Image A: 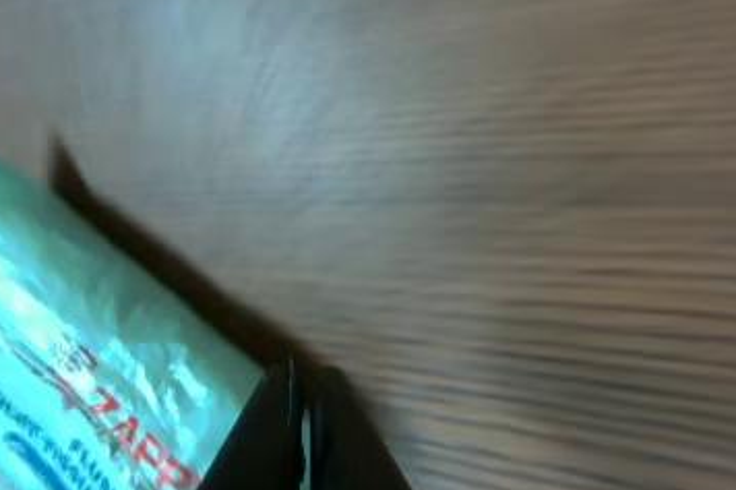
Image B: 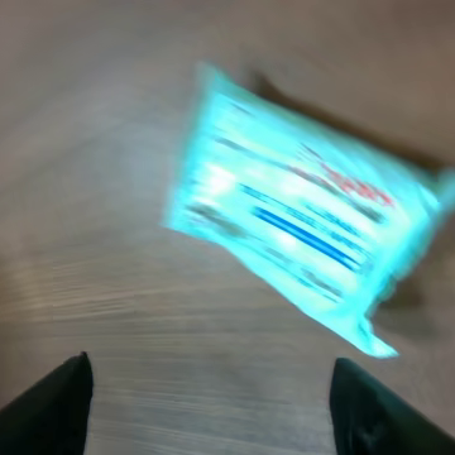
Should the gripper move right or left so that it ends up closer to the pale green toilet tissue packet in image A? left
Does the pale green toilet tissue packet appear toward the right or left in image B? right
